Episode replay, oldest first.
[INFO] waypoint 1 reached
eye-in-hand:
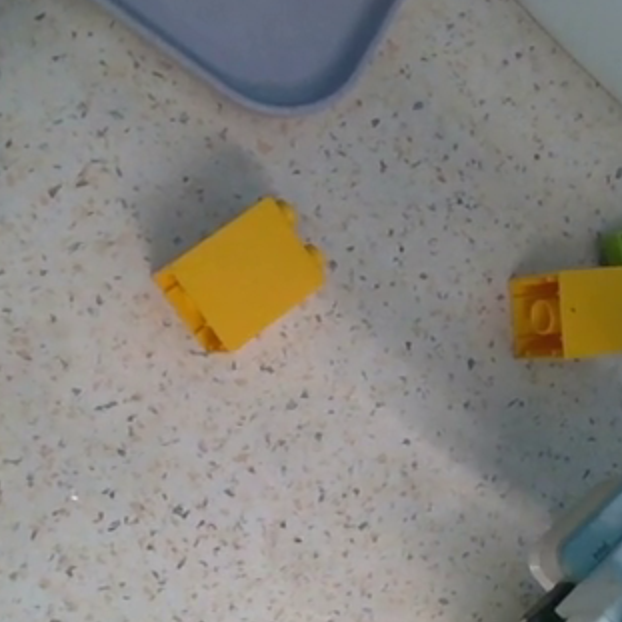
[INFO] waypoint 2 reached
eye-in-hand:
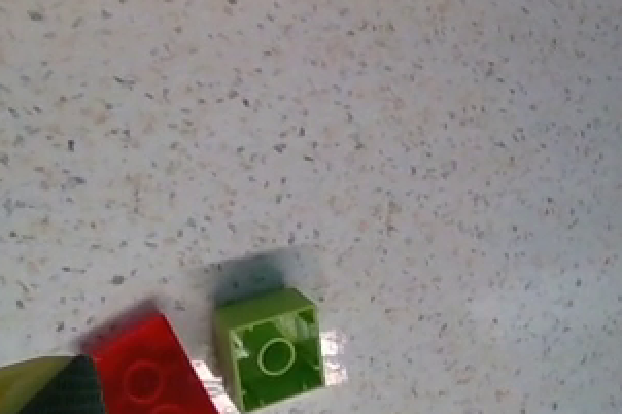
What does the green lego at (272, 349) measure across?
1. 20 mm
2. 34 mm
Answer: 2
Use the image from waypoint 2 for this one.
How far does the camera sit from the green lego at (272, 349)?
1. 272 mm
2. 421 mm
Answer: 1
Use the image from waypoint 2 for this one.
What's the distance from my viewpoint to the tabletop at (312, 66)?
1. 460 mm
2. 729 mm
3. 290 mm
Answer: 3
